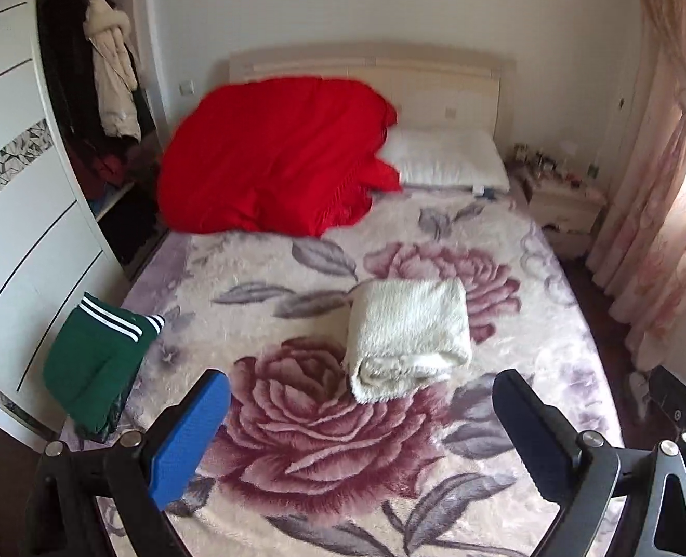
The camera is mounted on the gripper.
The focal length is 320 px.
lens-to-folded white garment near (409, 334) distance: 0.58 m
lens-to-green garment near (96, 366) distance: 0.53 m
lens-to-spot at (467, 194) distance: 1.07 m
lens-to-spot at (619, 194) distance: 1.00 m
